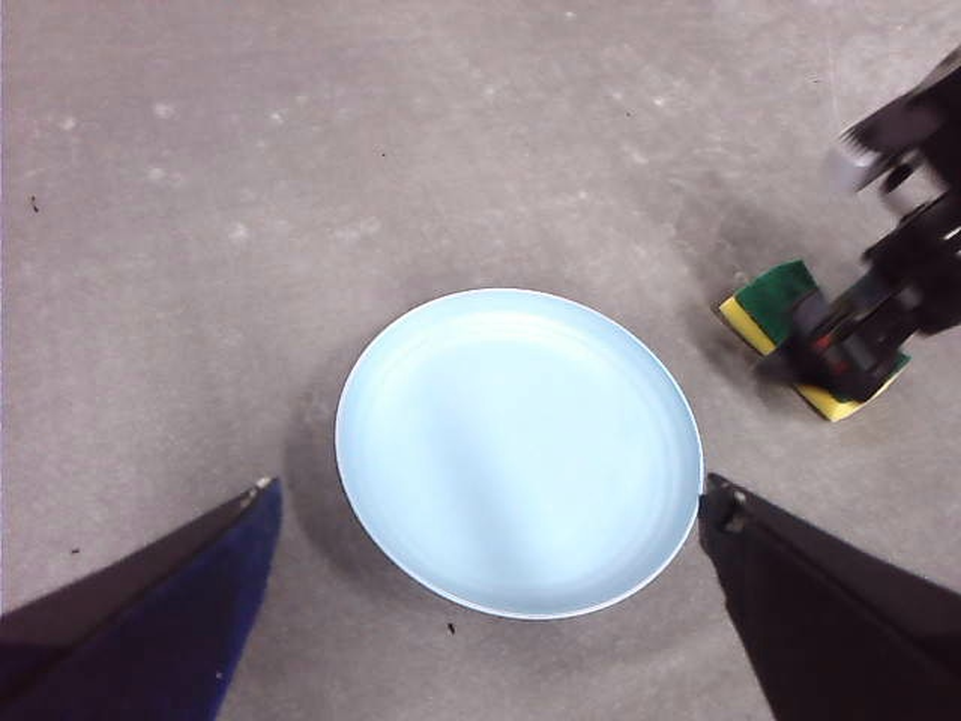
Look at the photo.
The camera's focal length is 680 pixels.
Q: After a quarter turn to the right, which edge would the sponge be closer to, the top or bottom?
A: Bottom
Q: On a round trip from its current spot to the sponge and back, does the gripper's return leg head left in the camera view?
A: Yes
